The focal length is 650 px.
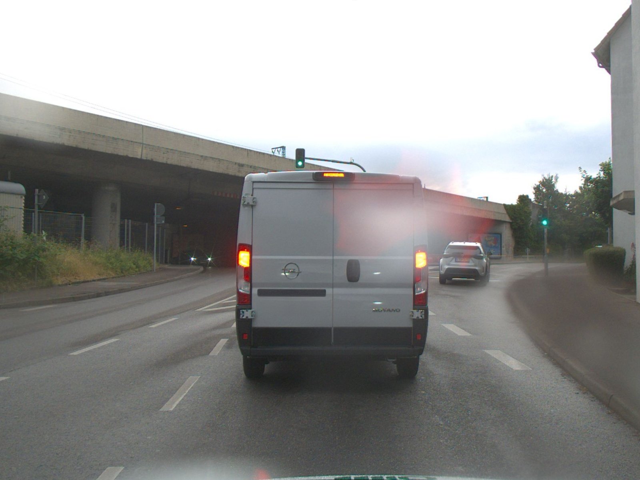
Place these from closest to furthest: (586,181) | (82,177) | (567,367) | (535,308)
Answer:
1. (567,367)
2. (535,308)
3. (586,181)
4. (82,177)

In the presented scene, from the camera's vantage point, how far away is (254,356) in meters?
6.56

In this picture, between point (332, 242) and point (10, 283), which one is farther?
point (10, 283)

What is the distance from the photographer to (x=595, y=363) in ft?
25.3

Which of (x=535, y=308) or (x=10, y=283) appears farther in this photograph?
(x=10, y=283)

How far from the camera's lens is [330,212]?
6.69m

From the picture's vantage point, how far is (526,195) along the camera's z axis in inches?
2908

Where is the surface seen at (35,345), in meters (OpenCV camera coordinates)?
(-4.32, 1.52, 10.05)

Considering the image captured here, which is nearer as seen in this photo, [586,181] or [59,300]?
[59,300]

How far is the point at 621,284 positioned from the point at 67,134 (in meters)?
25.5

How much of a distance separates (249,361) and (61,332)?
6.22 metres

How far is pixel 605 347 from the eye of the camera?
8.72 metres

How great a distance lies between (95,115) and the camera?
33.2 meters

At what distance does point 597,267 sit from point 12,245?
60.7ft

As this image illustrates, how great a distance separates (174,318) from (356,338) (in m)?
7.53

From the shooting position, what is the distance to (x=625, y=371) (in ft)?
23.3

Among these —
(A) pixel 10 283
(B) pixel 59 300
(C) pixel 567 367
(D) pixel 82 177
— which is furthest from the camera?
(D) pixel 82 177

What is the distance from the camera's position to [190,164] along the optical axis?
123ft

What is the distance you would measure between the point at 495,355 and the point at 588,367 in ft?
5.62

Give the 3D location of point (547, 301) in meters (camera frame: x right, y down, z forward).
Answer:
(5.49, 1.42, 15.31)

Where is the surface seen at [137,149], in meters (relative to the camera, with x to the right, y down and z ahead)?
(-9.70, -4.61, 34.91)

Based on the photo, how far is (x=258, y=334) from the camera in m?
6.60

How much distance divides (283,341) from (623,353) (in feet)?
15.2
